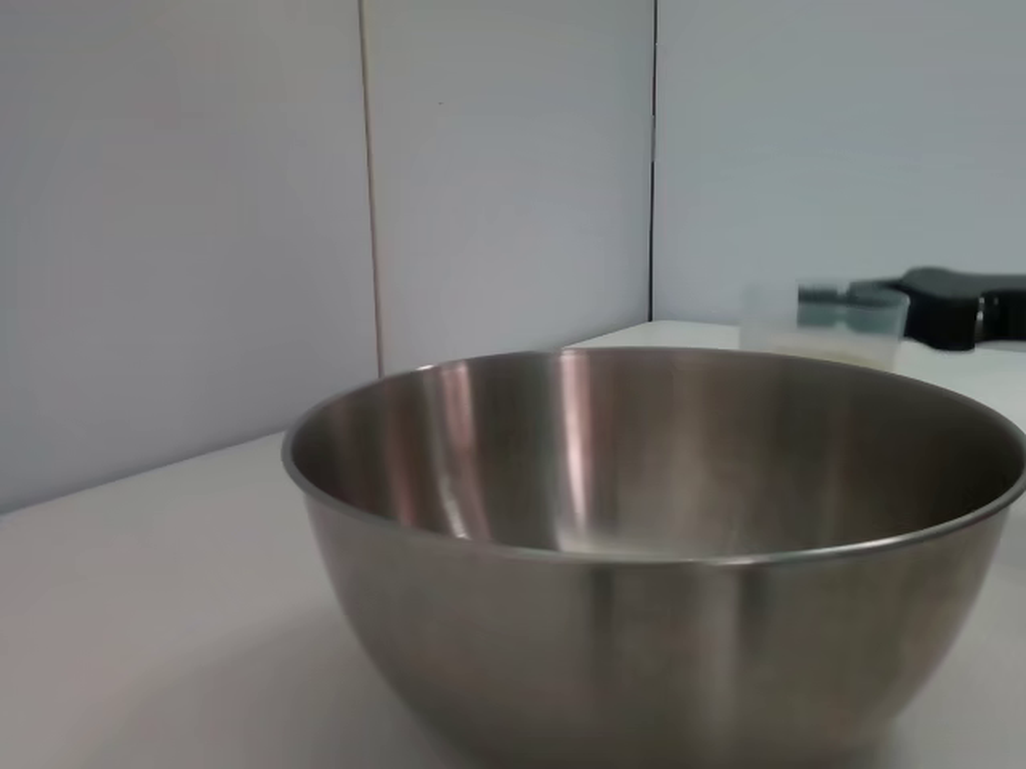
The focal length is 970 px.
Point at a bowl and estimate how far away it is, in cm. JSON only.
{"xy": [658, 543], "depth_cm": 39.8}
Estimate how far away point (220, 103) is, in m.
0.564
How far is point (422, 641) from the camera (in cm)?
23.3
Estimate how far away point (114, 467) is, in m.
0.546
